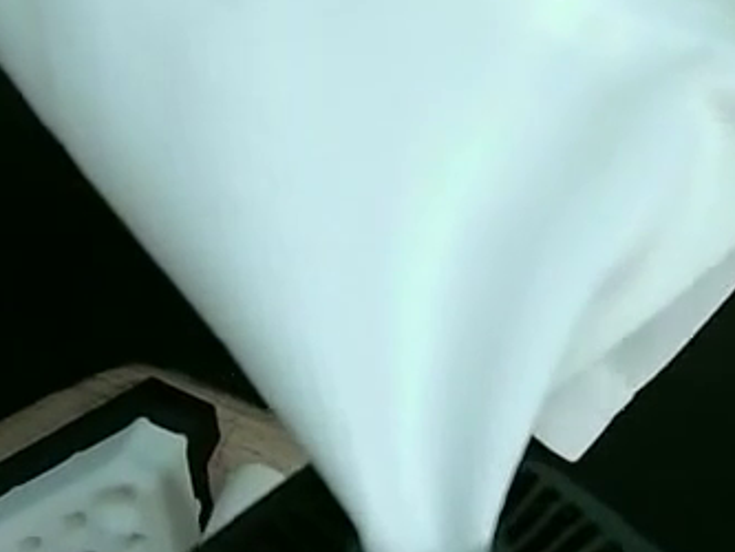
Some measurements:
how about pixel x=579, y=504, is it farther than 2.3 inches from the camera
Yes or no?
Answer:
yes
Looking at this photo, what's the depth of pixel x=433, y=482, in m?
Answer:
0.115 metres
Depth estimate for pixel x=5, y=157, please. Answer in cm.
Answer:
18.2 centimetres
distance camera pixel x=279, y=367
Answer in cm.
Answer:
11.9 centimetres
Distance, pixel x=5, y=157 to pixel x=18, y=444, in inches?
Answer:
2.2 inches
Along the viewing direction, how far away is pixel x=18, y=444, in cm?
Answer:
20.2 centimetres
